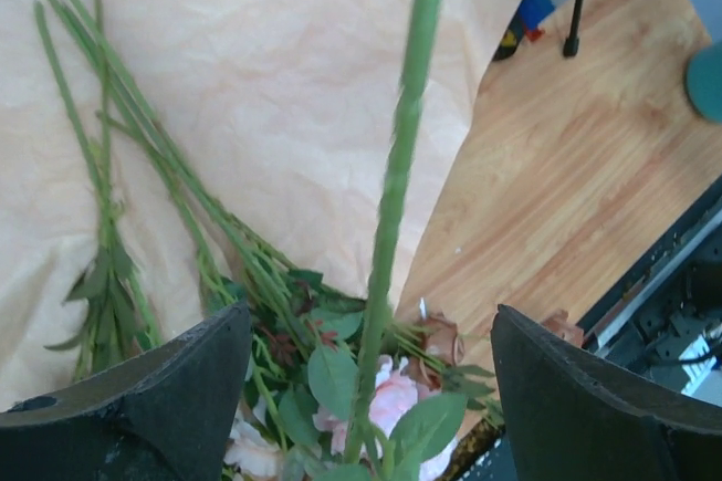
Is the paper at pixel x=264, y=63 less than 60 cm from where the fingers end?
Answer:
Yes
